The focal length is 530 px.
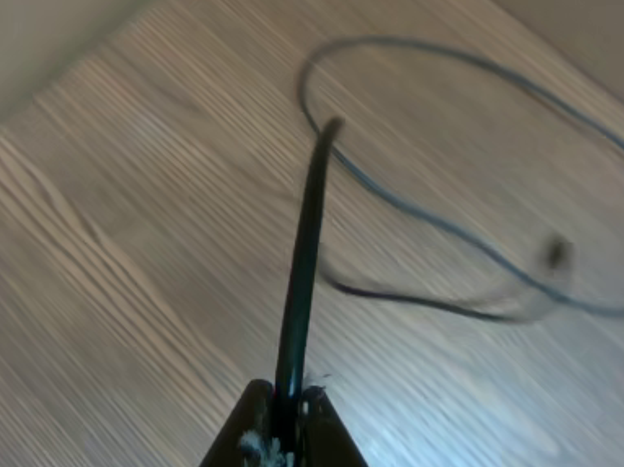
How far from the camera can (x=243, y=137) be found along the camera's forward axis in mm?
418

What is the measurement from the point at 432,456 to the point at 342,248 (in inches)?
6.28

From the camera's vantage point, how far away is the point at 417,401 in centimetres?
38.0

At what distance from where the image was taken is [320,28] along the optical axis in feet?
1.47

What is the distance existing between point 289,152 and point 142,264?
0.14 m

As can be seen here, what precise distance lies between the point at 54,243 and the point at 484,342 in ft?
1.07

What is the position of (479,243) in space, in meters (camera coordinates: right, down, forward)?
(0.129, 0.007, 0.412)

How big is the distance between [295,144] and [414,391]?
0.679ft

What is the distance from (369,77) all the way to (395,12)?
6.9cm

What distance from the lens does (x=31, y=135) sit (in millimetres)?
406

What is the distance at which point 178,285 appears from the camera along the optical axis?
1.268 ft

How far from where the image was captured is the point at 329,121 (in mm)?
427

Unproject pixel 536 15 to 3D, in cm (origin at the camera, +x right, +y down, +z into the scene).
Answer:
(18.7, -18.2, 44.1)

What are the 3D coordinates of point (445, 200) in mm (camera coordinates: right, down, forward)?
(104, -26, 419)

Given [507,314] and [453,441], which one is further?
[507,314]

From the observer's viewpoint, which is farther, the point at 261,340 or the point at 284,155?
the point at 284,155

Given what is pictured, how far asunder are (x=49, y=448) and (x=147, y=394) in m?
0.07

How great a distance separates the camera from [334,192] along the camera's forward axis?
0.41m

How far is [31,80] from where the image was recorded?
1.340 feet

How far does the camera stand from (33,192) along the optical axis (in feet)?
1.29
